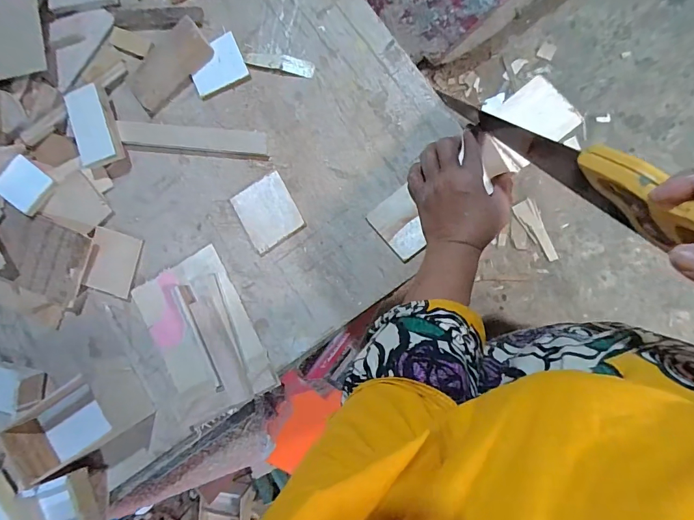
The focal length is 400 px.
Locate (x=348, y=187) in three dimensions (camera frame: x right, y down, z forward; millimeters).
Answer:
(2, -92, 503)

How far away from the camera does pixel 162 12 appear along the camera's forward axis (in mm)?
534

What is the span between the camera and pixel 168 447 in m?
0.550

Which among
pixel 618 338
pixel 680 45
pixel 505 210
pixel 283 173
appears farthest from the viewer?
pixel 680 45

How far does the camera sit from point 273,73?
0.516 metres

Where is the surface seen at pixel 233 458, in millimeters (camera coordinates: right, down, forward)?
(-178, 311, 624)

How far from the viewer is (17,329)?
584mm

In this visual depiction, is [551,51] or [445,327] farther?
[551,51]

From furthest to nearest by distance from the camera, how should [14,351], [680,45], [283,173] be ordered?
1. [680,45]
2. [14,351]
3. [283,173]

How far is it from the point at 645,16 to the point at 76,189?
4.431 ft

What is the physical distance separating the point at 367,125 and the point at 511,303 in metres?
0.824

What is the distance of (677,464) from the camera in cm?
16.0

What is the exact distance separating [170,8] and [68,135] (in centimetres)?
22.3

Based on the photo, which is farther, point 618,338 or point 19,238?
point 19,238

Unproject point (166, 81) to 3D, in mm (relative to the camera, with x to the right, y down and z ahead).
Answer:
(-242, -239, 534)

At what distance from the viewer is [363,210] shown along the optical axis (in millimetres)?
498

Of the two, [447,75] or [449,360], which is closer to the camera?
[449,360]

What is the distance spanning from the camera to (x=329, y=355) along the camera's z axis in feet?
1.920

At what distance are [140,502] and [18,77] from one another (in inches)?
25.82

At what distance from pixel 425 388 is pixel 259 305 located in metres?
0.282

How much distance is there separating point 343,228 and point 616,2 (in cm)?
109.1

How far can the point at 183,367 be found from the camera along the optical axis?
20.63 inches

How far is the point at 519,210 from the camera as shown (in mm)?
1112
